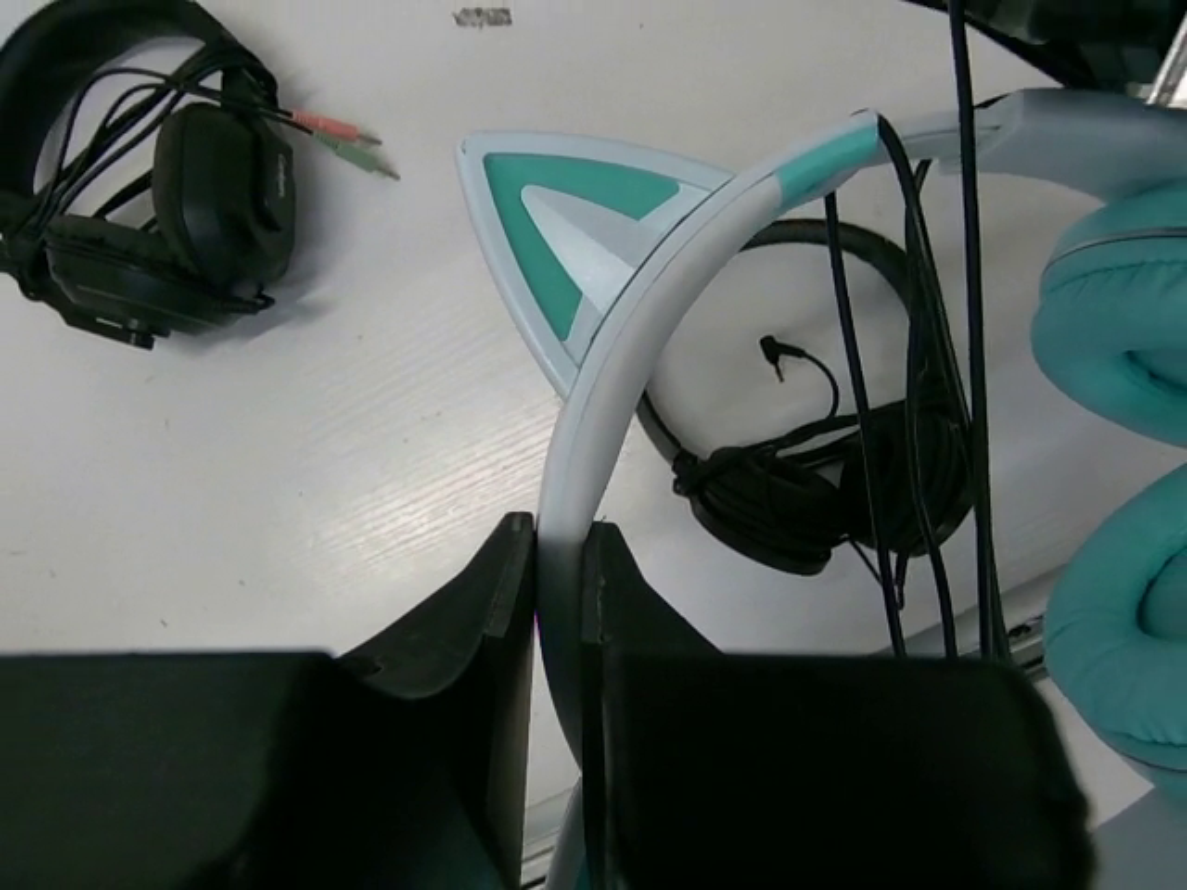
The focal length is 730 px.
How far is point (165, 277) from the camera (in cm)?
32.8
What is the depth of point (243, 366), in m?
0.39
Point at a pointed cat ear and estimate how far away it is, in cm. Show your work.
Location: (570, 212)
Edge pixels: (462, 144), (633, 274)
Span in the image = √((633 - 462)² + (274 - 144)²) = 215 px
Real span ≈ 4.1 cm
Distance from the camera = focal length × real span / span in the image = 730 × 4.1 / 215 = 13.9 cm
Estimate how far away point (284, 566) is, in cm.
39.0
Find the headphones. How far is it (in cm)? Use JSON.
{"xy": [130, 286], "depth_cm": 32.7}
